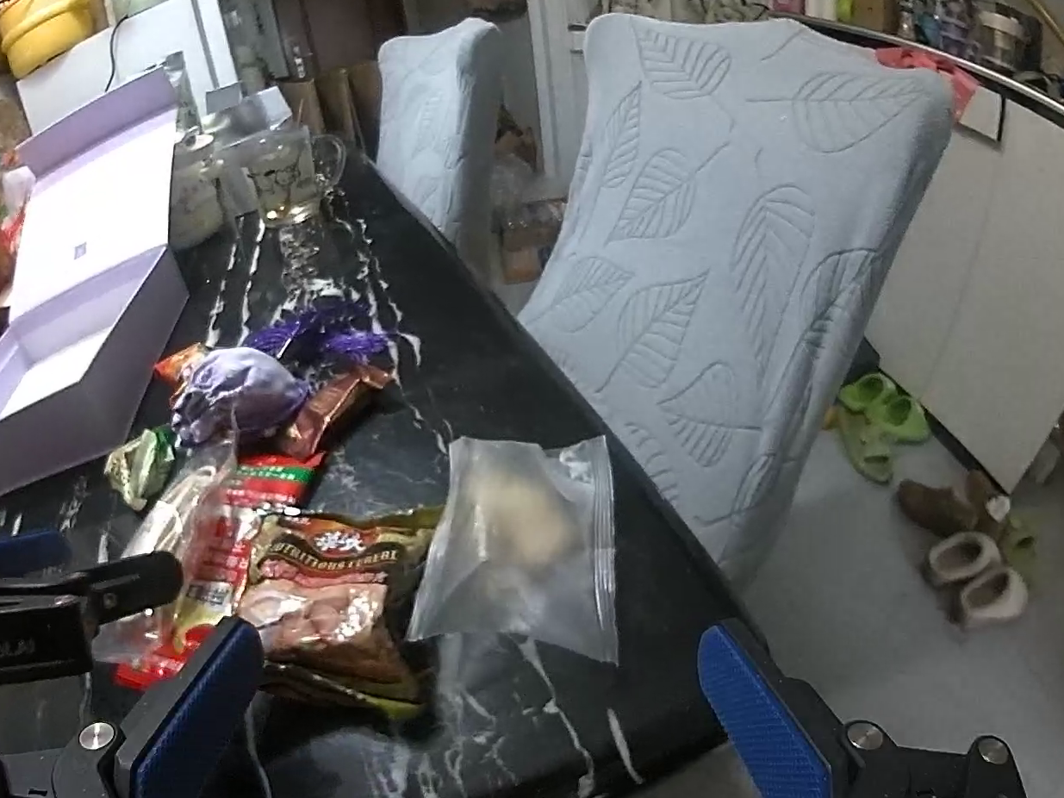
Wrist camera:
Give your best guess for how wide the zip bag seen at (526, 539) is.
6.5 centimeters

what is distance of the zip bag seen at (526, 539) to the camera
18.5 centimeters

